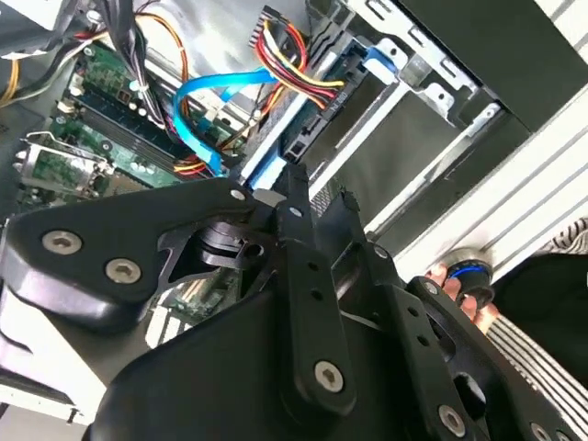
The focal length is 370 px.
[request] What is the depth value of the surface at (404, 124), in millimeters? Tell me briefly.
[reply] The surface at (404, 124) has a depth from the camera of 297 mm.
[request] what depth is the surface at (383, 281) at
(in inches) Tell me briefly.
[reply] The surface at (383, 281) sits 4.2 in from the camera.
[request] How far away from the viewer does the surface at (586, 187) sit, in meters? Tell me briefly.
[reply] The surface at (586, 187) sits 0.410 m from the camera.
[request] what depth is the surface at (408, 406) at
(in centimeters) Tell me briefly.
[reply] The surface at (408, 406) has a depth from the camera of 6.9 cm.
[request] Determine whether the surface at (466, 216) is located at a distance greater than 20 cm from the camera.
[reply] Yes
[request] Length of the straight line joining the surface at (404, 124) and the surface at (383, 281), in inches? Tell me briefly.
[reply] The distance of the surface at (404, 124) from the surface at (383, 281) is about 8.7 in.
